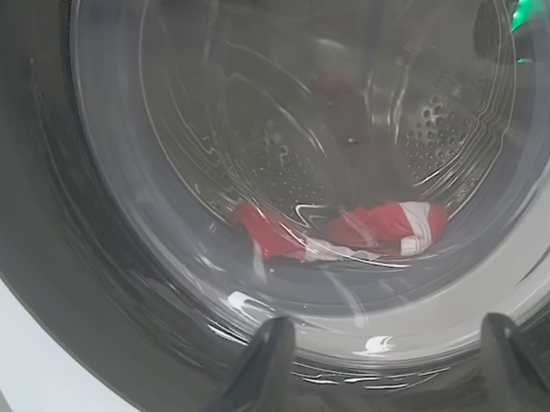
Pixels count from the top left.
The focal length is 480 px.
point (83,101) distance to camera:
14.0 in
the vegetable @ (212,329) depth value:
vegetable not found
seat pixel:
not in the image
est. distance the drum @ (444,121) to point (131,8):
8.8 in
